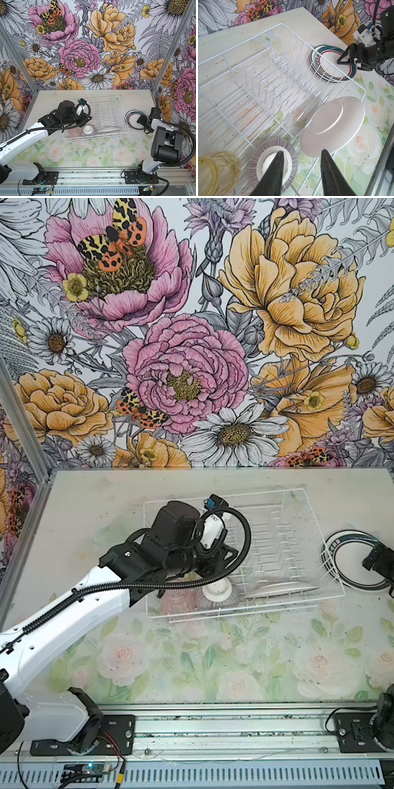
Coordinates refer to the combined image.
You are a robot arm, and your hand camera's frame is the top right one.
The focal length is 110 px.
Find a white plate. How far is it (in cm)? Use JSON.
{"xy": [332, 127], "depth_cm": 22.7}
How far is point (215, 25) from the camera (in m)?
0.43
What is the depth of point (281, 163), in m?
0.08
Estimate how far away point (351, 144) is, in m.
0.36
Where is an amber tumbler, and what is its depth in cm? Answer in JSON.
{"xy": [200, 173], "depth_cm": 16.1}
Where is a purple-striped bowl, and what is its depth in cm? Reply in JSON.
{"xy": [256, 161], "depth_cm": 22.2}
